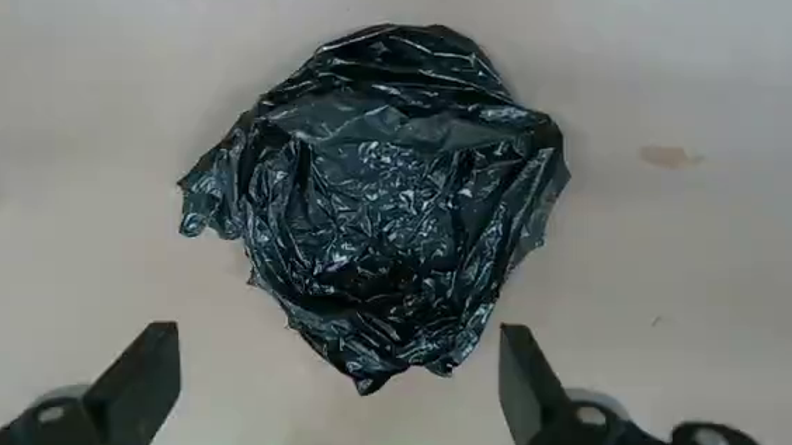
Input: Any idea how wide the black bag is? Tell me briefly.
Output: Around 32.5 centimeters, I'd say.
